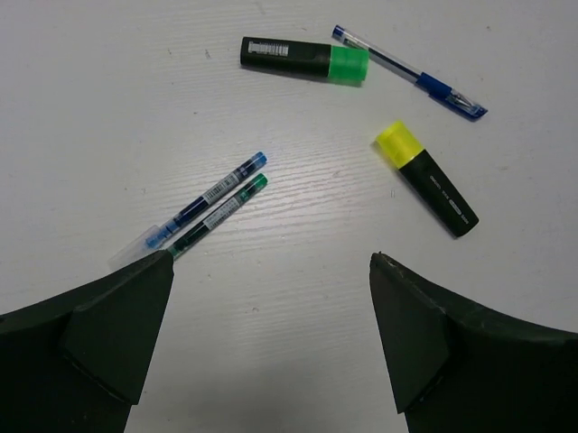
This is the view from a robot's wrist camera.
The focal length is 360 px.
How far should the jaws open to grab the black-yellow highlighter?
2.4 cm
How far apart are the black-yellow highlighter at [400, 146] and the thin blue pen at [155, 236] in real space, point to point?
20.0 cm
Find the depth of the black-yellow highlighter.
27.8 cm
What depth would a depth sensor at the camera report for the thin blue pen at [155, 236]?
26.2 cm
What is the maximum extent of the black-yellow highlighter?
10.2 cm
